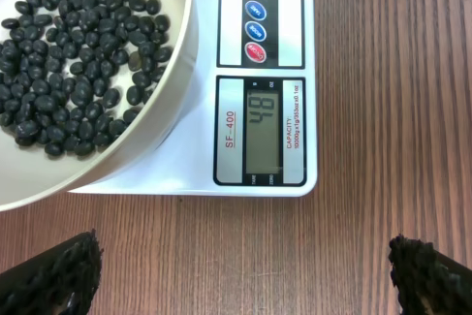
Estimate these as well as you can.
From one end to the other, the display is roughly 0.052 metres.
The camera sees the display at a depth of 0.196 metres.
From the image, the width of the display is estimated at 0.020 metres.
